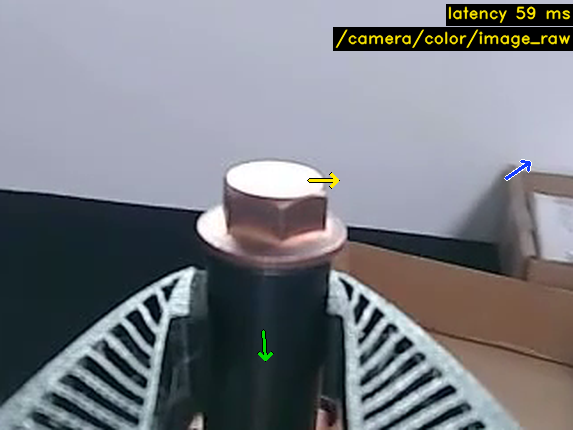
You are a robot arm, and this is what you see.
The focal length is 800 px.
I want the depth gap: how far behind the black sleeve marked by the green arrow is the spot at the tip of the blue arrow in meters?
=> 0.342 meters
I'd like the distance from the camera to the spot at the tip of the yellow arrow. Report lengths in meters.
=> 0.495 meters
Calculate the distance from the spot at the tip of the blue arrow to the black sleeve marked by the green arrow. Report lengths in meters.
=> 0.376 meters
